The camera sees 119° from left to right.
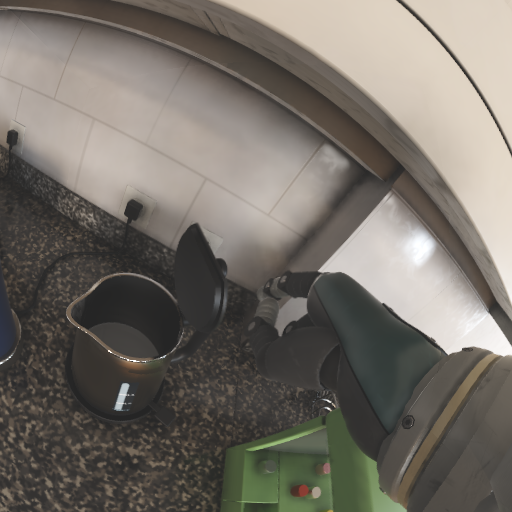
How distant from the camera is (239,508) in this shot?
229mm

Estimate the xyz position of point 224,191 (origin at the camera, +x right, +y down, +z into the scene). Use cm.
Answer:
(-6.5, -13.3, 49.5)

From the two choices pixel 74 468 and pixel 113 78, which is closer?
pixel 74 468

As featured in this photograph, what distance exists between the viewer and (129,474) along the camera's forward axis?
0.774 ft

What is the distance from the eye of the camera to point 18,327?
0.262m

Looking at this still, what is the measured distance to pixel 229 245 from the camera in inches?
22.25

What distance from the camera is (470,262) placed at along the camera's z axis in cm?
42.8

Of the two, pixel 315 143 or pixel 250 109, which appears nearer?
pixel 250 109

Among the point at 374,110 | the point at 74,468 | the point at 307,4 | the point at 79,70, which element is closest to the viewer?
the point at 307,4

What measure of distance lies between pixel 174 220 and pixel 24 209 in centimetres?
43.1

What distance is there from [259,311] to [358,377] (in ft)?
0.342

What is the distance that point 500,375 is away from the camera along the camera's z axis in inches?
1.34

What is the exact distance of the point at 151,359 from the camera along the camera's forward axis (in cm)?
22.2

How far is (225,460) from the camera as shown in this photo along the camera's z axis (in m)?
0.337

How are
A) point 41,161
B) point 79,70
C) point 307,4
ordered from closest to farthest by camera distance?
point 307,4 < point 79,70 < point 41,161

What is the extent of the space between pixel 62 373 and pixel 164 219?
0.388 metres

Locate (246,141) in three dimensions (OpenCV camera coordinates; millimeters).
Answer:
(-18, -218, 437)

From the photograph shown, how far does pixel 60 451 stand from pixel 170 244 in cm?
49.5

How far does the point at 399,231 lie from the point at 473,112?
0.372 m

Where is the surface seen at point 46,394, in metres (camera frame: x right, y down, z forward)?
(-0.332, 0.219, 0.246)

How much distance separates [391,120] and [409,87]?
1.6 cm

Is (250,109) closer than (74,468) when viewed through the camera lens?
No

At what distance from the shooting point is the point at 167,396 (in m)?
0.383
